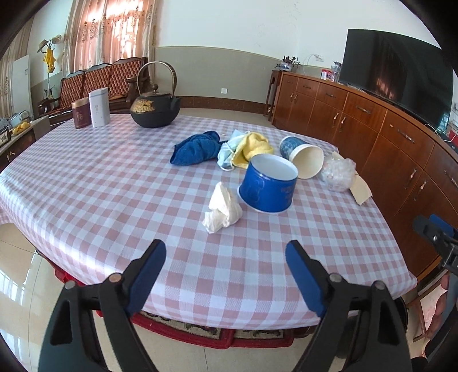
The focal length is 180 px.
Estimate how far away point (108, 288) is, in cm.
5.8
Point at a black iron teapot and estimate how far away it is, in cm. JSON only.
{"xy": [155, 109], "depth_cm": 38.6}
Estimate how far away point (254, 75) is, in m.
2.127
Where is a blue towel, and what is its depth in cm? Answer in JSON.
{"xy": [197, 149], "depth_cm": 28.5}
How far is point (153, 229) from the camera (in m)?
0.189
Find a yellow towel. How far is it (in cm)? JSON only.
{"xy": [255, 144], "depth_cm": 28.4}
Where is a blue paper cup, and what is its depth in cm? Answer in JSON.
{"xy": [268, 186], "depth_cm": 21.2}
